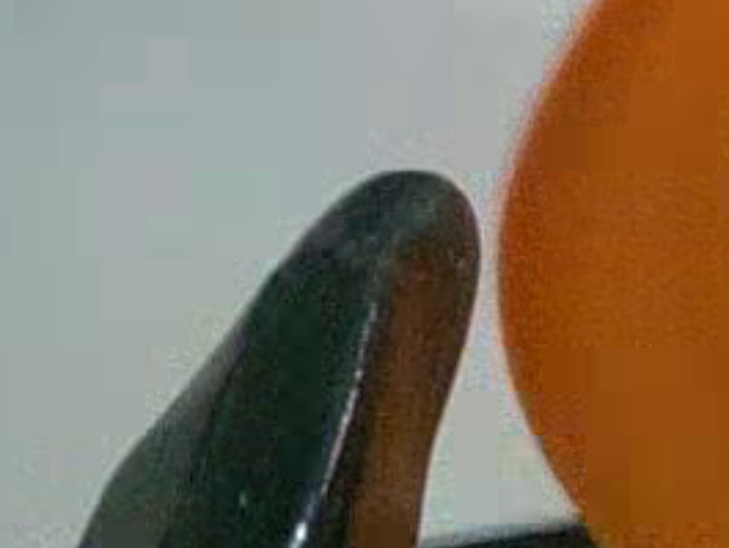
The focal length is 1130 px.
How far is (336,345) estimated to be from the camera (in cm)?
7.3

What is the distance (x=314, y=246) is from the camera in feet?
0.277

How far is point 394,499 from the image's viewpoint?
7.6 centimetres

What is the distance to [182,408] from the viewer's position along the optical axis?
0.074m
